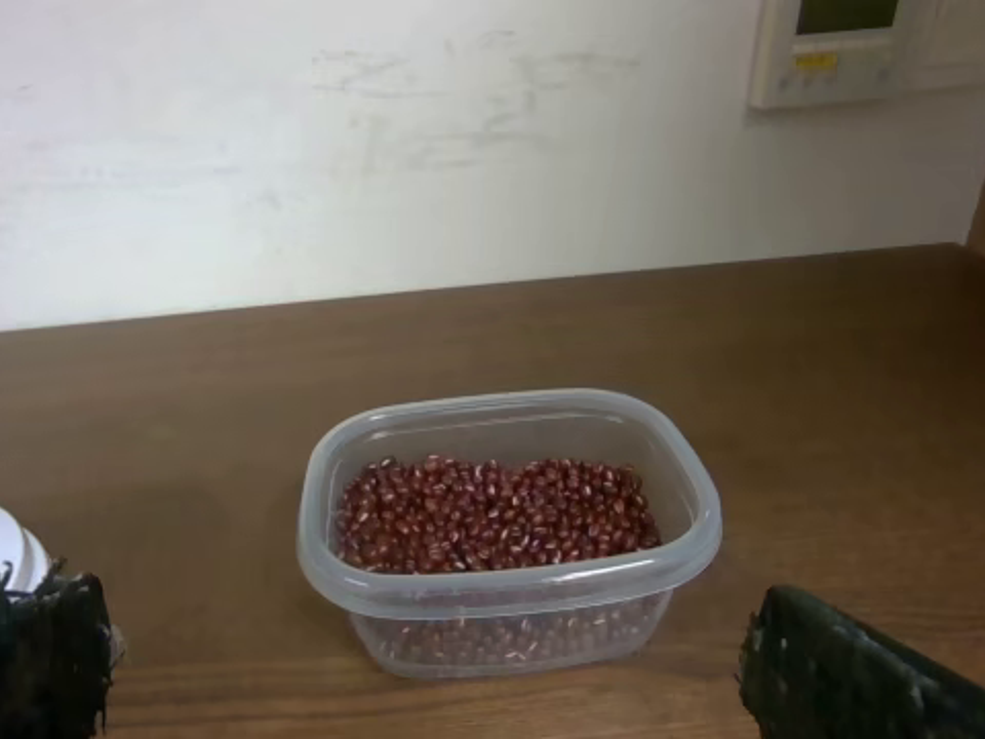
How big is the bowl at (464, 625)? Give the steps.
Actual span ≈ 15.4 cm
Edges: (298, 553), (719, 514)
Apparent span = sqrt((719 - 298)^2 + (553 - 514)^2) = 423 px
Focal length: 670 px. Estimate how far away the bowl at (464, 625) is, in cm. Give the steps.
Depth = focal length * actual span / apparent span = 670 * 15.4 / 423 = 24.4 cm
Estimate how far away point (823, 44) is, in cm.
54.2
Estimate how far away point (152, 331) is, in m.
0.594
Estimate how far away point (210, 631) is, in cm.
30.4
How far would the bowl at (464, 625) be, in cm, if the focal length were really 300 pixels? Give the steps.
Depth = focal length * actual span / apparent span = 300 * 15.4 / 423 = 10.9 cm
